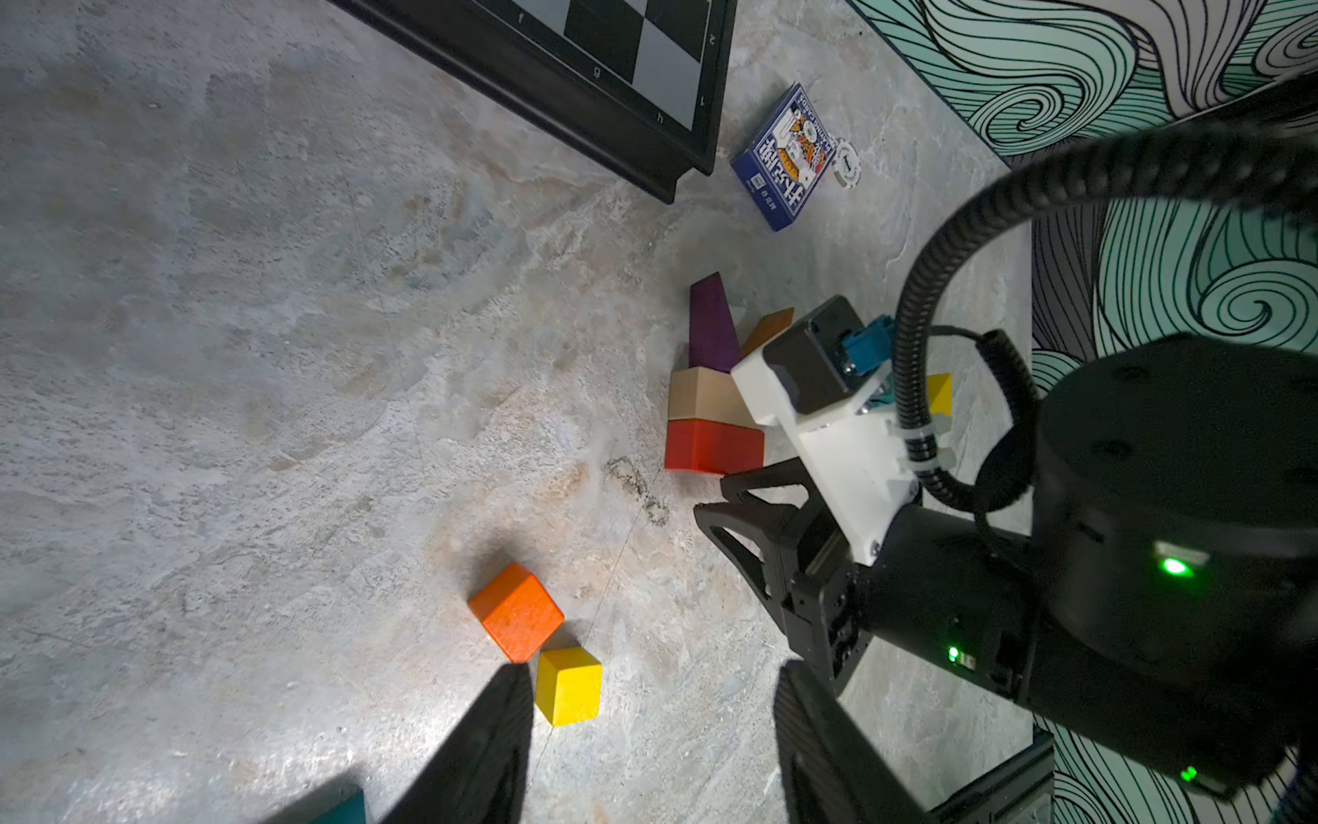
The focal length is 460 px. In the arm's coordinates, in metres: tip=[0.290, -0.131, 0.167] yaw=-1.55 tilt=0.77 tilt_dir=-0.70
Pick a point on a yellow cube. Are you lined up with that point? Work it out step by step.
Yellow cube: pixel (568, 685)
Spot straight below the gripper: (475, 553)
Error right in the picture ≈ 0.041 m
Error up in the picture ≈ -0.060 m
Picture right, in the arm's axes = (cos(yaw), sin(yaw)) = (cos(-1.55), sin(-1.55)) = (0.021, -1.000)
Picture up, in the arm's axes = (-sin(yaw), cos(yaw)) = (1.000, 0.021)
Move = error right × picture right + error up × picture up = 0.041 × (0.021, -1.000) + (-0.060) × (1.000, 0.021) = (-0.059, -0.042) m
Goal = tip + move = (0.290, -0.131) + (-0.059, -0.042) = (0.231, -0.173) m
Distance to move = √((-0.059)² + (-0.042)²) = 0.072 m
Lined up (within 0.02 m)? 0.072 ≥ 0.02, so no
